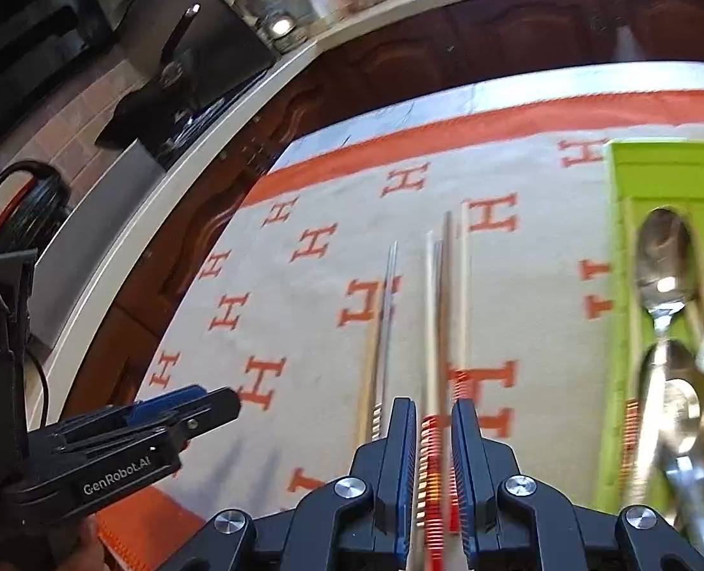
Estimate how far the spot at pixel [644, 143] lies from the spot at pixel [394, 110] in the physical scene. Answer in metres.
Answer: 0.404
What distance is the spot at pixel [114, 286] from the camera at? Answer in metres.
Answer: 0.491
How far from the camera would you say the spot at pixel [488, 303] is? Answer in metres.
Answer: 0.237
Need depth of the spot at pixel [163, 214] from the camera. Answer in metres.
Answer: 0.568
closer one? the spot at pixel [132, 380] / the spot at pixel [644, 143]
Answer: spot at pixel [644, 143]
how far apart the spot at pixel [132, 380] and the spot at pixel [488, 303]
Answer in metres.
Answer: 0.524
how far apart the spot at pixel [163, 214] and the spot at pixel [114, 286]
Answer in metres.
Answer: 0.139
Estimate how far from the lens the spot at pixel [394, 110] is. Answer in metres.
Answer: 0.538
